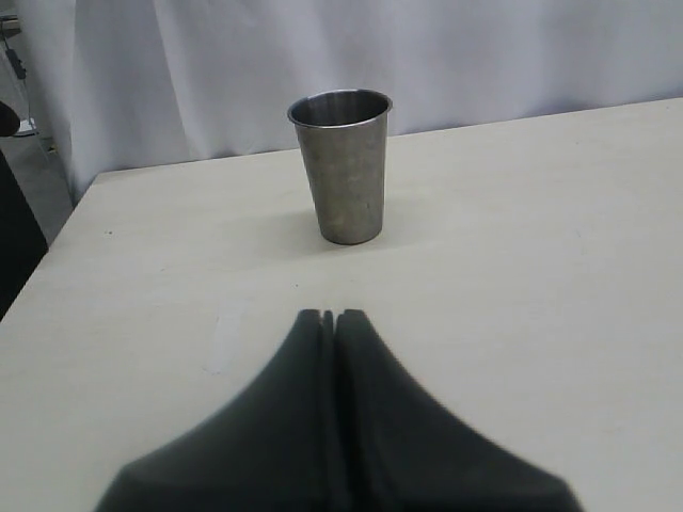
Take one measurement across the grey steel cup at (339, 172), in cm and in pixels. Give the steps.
Actual size: about 13.9 cm
Opposite edges: (339, 91), (339, 243)
Size in the image = 243 - 91 = 152 px
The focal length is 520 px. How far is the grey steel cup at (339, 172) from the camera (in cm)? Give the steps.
Depth = focal length * actual size / size in the image = 520 * 13.9 / 152 = 47.6 cm
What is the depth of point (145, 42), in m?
0.593
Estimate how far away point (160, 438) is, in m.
0.325
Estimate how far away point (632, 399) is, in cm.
31.4
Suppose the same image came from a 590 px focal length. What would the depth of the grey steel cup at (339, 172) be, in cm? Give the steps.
Depth = focal length * actual size / size in the image = 590 * 13.9 / 152 = 54.0 cm
